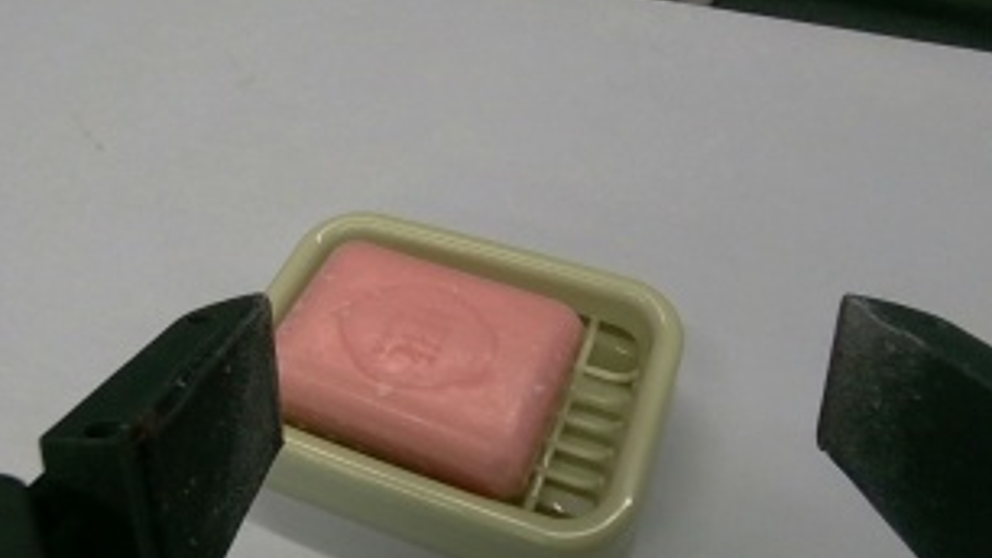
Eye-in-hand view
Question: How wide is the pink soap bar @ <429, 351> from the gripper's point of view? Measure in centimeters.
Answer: 5.3 cm.

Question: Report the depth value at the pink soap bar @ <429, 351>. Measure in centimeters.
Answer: 18.3 cm.

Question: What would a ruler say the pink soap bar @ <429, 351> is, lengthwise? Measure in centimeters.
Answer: 7.5 cm.

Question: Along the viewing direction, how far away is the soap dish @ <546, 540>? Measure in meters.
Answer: 0.165 m.

